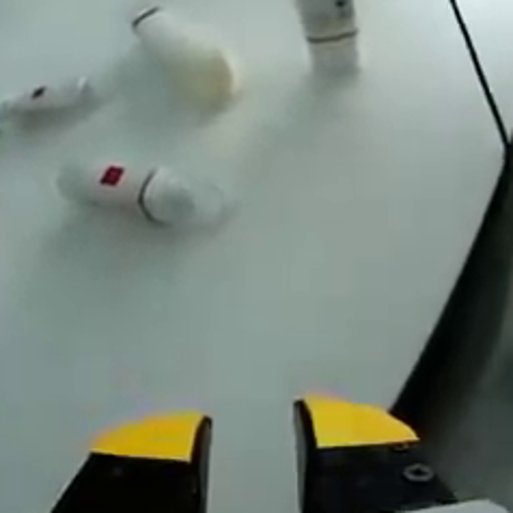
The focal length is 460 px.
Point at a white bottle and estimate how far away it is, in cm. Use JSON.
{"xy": [197, 65], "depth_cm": 33.0}
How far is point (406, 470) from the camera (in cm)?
7.6
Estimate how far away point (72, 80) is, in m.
0.381
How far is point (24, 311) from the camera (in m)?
0.274
